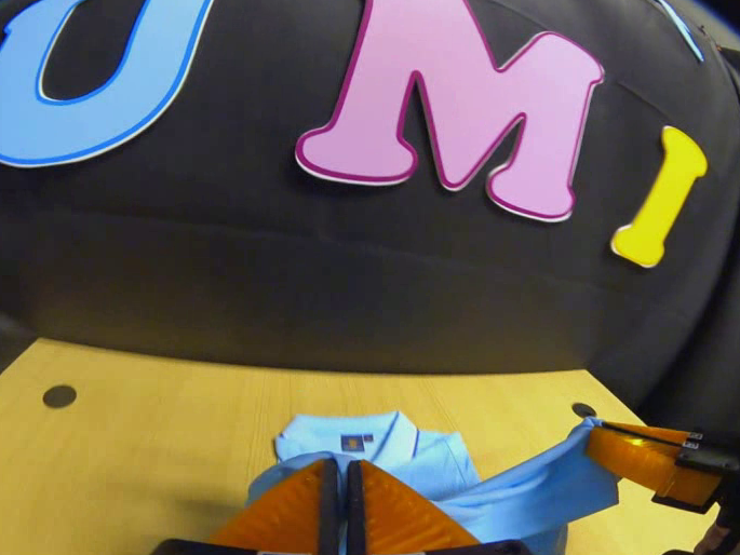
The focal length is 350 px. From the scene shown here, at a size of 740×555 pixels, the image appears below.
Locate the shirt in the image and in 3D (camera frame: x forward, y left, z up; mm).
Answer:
(403, 454), at (371, -43, -239)

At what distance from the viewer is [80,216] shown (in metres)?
0.271

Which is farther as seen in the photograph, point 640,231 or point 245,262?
point 640,231

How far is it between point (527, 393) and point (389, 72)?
0.558m

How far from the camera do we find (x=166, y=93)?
0.761 ft

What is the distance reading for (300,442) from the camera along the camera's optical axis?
1.168ft

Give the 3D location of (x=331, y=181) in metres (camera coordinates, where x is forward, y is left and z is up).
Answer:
(0.324, 0.036, 0.105)

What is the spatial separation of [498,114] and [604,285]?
363 millimetres

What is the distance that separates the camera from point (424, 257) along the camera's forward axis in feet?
1.293

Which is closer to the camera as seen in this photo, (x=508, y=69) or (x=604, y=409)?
(x=508, y=69)

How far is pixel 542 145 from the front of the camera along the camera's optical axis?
343mm

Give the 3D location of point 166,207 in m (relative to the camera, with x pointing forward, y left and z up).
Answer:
(0.298, 0.198, 0.083)

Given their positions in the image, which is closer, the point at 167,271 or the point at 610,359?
the point at 167,271

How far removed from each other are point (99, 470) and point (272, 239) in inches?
13.51

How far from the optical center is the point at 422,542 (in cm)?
6.9

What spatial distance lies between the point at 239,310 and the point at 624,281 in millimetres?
604

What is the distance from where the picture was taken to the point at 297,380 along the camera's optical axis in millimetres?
466

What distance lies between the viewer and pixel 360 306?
41.8 cm
